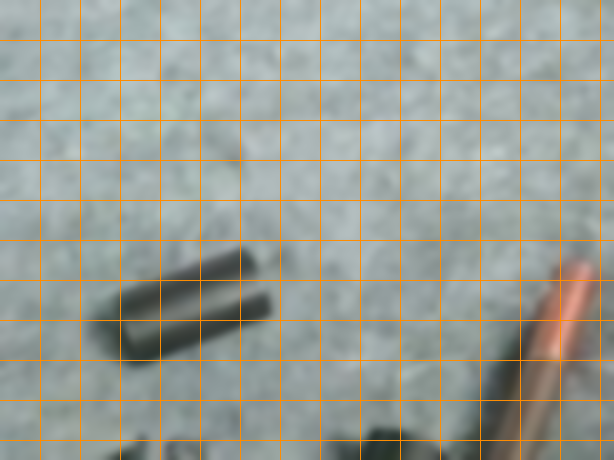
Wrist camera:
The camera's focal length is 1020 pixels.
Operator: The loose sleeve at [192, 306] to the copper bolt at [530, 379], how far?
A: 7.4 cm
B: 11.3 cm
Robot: A
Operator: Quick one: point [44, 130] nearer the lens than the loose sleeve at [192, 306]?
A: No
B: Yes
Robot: A
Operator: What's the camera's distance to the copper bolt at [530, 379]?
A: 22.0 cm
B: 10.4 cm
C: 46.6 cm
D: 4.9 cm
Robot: A
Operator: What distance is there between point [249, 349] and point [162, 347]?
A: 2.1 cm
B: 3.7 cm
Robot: A
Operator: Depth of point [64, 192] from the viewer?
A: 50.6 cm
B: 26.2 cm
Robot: B
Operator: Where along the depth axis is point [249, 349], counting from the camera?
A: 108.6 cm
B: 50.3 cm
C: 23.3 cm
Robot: C
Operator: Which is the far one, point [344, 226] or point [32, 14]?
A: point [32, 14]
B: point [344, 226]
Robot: A
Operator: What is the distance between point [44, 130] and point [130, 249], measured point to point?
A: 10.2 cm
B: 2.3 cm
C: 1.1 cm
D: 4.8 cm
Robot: D
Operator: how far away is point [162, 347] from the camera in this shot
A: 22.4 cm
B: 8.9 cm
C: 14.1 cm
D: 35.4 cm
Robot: A
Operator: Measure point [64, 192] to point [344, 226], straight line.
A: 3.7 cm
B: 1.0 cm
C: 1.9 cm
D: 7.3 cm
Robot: D
